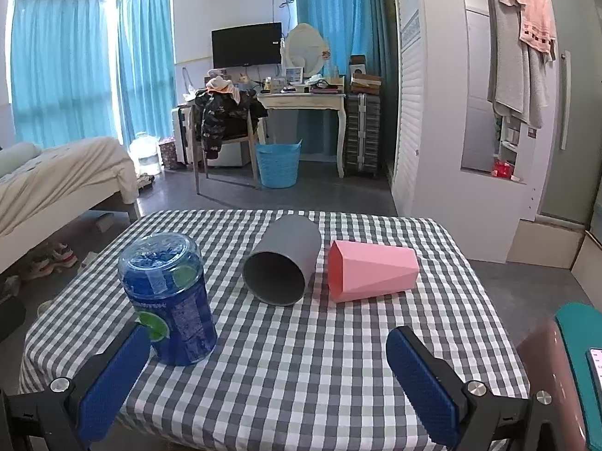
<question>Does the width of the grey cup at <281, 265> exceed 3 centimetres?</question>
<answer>Yes.</answer>
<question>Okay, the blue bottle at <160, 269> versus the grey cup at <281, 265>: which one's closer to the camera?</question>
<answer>The blue bottle.</answer>
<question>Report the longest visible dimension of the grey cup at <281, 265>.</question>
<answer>Approximately 11.2 centimetres.</answer>
